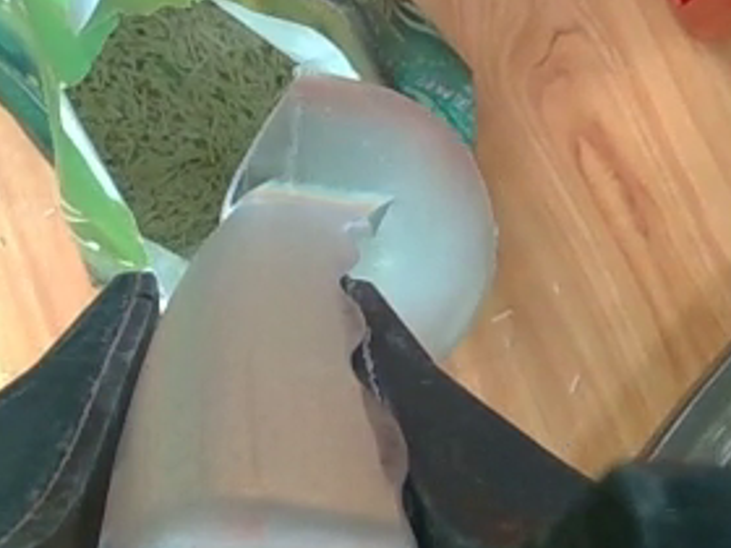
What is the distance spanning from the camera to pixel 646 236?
46.2 cm

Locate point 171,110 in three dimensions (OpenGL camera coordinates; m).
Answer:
(-0.039, 0.033, -0.218)

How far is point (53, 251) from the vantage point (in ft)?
1.520

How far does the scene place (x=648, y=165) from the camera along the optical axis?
18.21 inches

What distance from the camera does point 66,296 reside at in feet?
1.519

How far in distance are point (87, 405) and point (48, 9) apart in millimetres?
120

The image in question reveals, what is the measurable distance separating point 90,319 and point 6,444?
0.036 meters

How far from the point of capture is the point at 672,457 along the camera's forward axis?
39.6cm

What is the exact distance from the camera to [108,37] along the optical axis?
0.207 meters

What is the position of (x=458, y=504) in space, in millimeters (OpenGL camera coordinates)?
(6, -15, -77)

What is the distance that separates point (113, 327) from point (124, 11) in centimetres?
10.3

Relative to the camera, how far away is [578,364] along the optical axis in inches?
18.14

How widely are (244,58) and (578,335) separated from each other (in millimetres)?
272

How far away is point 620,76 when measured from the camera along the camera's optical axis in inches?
18.25

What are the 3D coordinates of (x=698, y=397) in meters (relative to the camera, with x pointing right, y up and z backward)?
(0.111, -0.041, -0.398)

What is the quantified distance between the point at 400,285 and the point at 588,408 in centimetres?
31.1

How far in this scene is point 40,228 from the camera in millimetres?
464
